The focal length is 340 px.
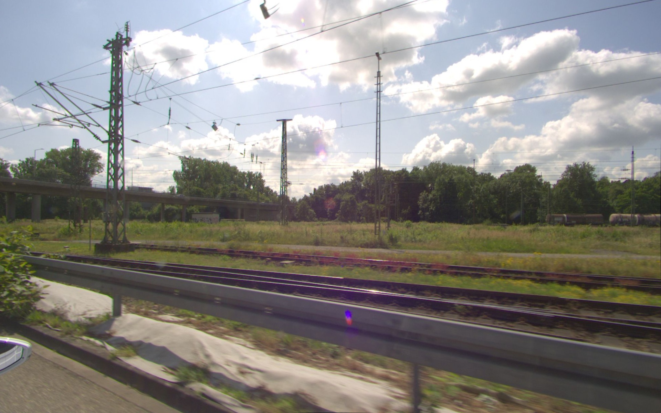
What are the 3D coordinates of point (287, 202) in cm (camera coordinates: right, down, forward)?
(-565, -131, 4368)

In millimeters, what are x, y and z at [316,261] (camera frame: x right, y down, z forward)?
(-588, 1925, 13954)

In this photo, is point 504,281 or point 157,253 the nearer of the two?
point 504,281

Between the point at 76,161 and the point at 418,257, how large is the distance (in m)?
35.1

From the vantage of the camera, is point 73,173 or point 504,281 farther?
point 73,173

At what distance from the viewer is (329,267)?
1213cm

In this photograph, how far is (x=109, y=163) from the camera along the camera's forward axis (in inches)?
687

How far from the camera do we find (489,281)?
31.9 feet

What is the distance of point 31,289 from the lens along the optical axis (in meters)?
5.03

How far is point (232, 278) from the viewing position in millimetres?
9826

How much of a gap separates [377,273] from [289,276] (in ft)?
9.89

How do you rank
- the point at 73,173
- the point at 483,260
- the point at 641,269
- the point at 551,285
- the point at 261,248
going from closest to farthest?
the point at 551,285 < the point at 641,269 < the point at 483,260 < the point at 261,248 < the point at 73,173

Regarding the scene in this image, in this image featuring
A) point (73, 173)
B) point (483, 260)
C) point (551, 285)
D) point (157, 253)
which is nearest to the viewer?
point (551, 285)

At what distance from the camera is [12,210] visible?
2777 inches

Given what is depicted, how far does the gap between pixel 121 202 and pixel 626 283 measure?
20696 millimetres

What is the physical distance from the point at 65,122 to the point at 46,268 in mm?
14275

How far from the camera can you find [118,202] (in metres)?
17.8

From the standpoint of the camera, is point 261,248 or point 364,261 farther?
point 261,248

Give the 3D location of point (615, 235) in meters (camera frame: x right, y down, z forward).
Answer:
(26.81, 2.07, 31.89)

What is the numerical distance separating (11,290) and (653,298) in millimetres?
12686

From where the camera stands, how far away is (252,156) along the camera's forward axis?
34.3m

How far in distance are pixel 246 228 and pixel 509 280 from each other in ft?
70.2

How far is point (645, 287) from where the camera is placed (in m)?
8.87
